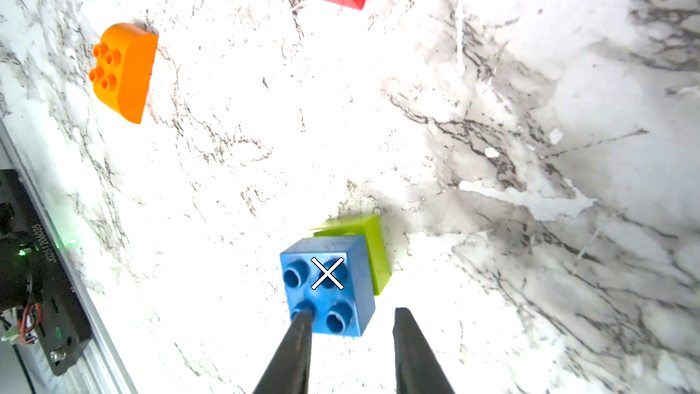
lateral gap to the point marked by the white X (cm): left: 1
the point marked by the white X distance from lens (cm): 11
